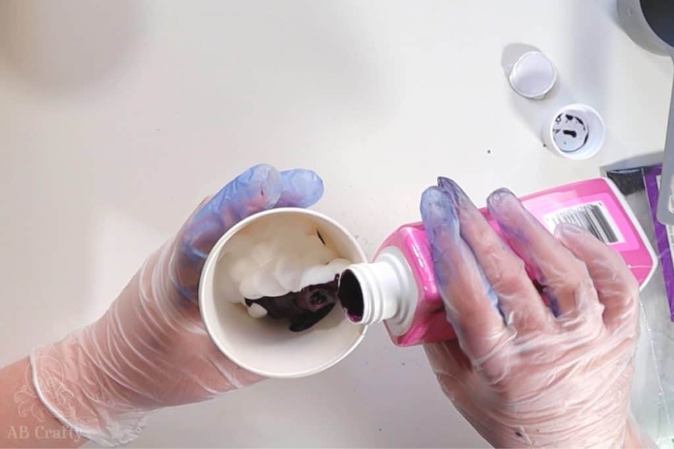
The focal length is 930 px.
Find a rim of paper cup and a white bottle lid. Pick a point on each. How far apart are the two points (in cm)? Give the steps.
Rim of paper cup: at (214, 261), depth: about 45.9 cm
White bottle lid: at (532, 75), depth: about 67.1 cm
Difference in the image plane: about 23.8 cm
Depth difference = 67.1 - 45.9 = 21.2 cm
Distance = sqrt(difference in the image plane^2 + depth difference^2) = sqrt(23.8^2 + 21.2^2) = 31.9 cm
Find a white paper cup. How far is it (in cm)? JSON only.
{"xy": [270, 332], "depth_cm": 49.0}
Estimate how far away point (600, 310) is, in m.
0.488
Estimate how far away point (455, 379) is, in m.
0.529
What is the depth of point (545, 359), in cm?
48.1
